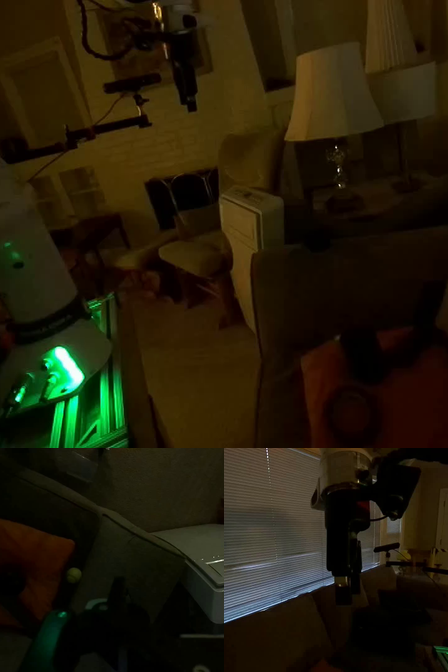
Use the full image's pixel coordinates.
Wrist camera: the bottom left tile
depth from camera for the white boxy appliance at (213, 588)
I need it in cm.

~64.4cm

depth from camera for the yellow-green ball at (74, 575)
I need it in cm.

~84.8cm

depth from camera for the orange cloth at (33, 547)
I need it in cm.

~77.5cm

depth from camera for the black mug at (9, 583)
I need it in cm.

~73.6cm

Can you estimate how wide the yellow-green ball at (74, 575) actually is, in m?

~0.058m

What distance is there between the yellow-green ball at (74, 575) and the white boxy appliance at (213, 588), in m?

~0.496m

